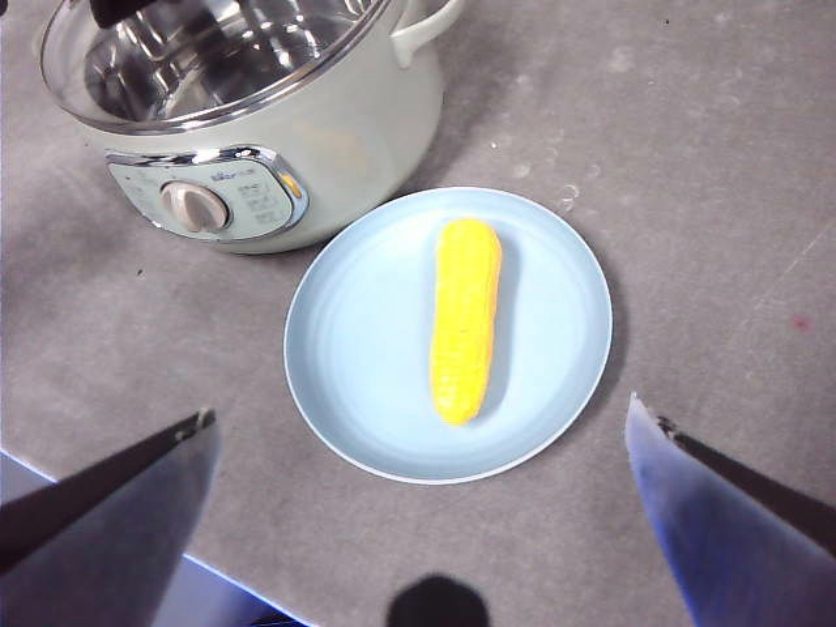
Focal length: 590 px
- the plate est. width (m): 0.198
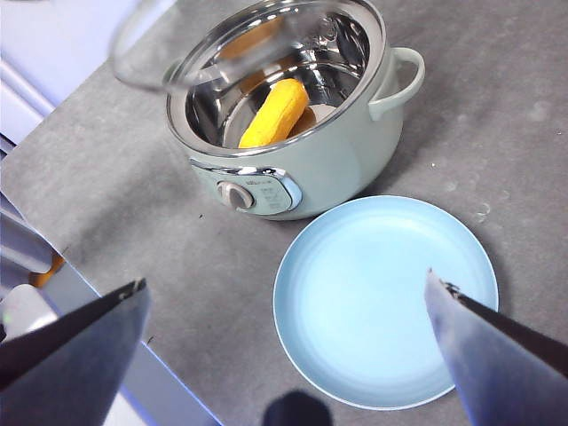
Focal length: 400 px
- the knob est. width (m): 0.039
